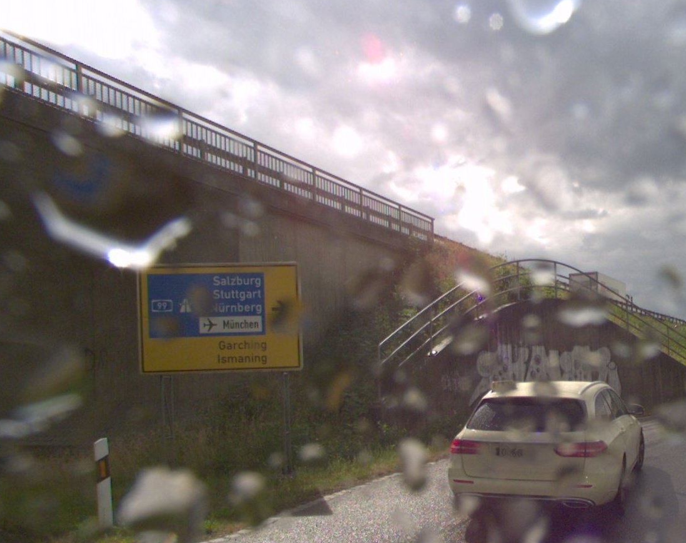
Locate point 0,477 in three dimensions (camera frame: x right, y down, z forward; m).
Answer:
(-6.81, 4.31, 14.46)

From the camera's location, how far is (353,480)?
29.8 ft

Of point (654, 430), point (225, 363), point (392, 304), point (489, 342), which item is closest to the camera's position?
point (225, 363)

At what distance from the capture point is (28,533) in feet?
25.4

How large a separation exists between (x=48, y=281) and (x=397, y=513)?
17.2 m

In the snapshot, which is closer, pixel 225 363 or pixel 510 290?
pixel 225 363

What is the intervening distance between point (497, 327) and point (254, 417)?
22.3 feet

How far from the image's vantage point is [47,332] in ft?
69.4

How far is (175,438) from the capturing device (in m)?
12.6

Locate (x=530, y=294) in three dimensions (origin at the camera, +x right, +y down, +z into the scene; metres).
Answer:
(5.79, 0.57, 18.18)

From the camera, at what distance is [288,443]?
12630mm

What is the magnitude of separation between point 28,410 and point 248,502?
1467 centimetres

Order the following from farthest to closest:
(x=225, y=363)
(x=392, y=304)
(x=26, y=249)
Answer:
(x=26, y=249) → (x=392, y=304) → (x=225, y=363)

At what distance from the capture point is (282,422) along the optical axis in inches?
533

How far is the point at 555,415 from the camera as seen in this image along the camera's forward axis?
18.4 ft

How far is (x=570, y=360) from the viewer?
18.1m

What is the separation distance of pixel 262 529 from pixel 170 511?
6.61 feet

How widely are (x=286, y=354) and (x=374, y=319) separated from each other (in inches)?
284

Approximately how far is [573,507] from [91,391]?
56.0ft

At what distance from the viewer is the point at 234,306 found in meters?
10.9

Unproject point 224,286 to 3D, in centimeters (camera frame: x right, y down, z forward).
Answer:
(-180, 31, 1114)

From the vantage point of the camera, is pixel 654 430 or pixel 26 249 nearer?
pixel 654 430
